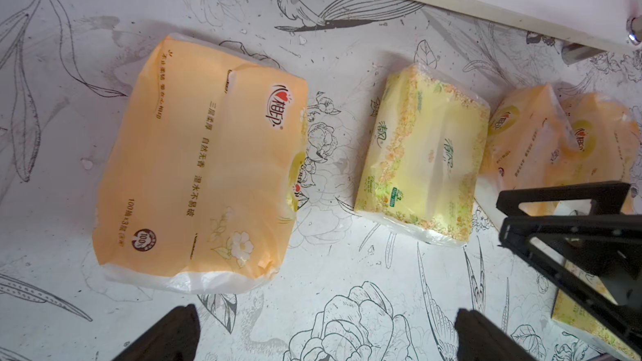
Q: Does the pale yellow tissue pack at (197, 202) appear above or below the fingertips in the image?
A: above
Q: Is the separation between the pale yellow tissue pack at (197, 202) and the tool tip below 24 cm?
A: yes
